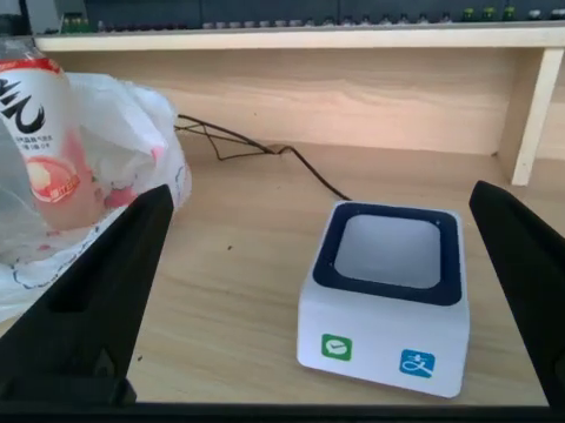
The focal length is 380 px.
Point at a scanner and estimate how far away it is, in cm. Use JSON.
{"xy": [385, 299], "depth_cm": 21.0}
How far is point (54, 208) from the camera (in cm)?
38.9
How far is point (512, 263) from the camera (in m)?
0.099
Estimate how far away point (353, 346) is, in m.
0.217
